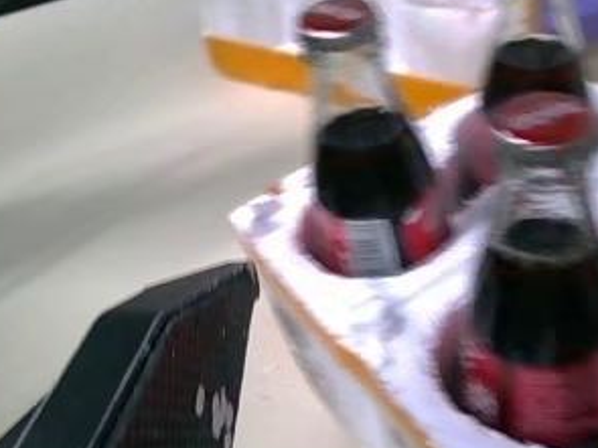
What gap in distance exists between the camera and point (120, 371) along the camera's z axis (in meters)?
0.071

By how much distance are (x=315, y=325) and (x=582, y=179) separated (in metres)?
0.110

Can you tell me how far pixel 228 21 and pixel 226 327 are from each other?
51.5cm

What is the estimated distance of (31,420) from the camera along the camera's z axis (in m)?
0.068

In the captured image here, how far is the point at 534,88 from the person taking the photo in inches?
12.42

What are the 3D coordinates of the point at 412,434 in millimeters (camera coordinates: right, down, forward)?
(34, 63, 237)

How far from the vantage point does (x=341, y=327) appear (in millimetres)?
267

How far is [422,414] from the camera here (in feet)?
0.765

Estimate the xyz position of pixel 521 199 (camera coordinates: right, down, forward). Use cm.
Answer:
(5.8, -0.6, 20.3)

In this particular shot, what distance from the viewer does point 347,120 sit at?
0.897 ft

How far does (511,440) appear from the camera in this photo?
0.222 meters

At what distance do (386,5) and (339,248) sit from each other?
254 mm

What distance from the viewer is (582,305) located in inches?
8.30

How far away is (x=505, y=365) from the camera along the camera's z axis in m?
0.219

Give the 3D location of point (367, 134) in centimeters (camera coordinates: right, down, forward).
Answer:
(2.4, -3.1, 27.5)
